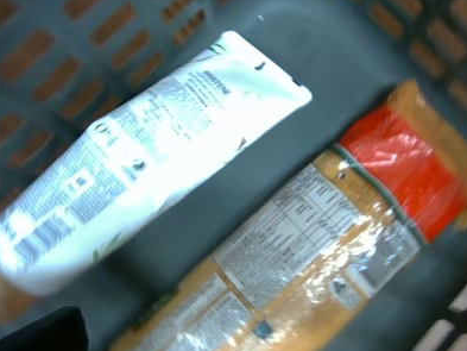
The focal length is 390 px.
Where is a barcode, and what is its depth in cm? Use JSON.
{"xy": [54, 229], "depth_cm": 19.0}
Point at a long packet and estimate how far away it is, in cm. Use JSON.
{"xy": [271, 296], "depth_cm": 21.8}
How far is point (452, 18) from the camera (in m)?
0.212
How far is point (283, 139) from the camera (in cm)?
25.7
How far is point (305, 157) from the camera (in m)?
0.258
